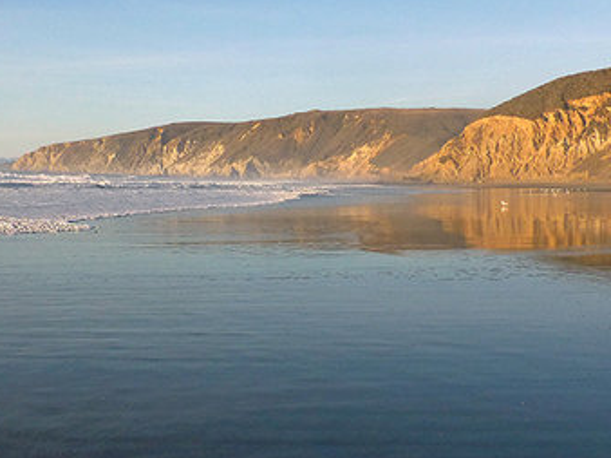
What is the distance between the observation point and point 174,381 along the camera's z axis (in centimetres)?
717

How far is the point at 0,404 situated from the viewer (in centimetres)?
639

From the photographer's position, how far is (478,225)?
2710cm

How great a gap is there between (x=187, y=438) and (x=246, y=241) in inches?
594

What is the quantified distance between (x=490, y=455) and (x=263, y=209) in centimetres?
3368

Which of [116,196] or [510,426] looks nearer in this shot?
[510,426]

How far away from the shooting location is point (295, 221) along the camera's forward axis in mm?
29211

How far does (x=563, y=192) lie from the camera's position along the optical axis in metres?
57.1

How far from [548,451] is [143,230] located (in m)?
20.0

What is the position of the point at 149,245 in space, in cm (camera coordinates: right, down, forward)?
(-363, 38, 1957)

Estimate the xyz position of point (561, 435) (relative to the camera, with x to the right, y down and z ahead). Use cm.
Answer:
(168, 136, 586)

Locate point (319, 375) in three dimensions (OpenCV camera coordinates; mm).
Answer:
(105, 1261, 7441)

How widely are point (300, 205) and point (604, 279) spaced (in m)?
30.0

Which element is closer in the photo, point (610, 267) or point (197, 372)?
point (197, 372)

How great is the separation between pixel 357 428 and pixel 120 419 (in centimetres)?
168

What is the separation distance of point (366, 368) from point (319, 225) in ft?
64.7

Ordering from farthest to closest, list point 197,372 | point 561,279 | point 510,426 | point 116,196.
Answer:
point 116,196
point 561,279
point 197,372
point 510,426

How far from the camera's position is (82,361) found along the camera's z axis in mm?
7830

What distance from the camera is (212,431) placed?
5.79 m

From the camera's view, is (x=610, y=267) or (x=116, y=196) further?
(x=116, y=196)

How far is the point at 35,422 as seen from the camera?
596 cm

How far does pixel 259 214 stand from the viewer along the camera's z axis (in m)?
33.9

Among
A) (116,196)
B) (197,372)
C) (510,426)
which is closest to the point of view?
(510,426)
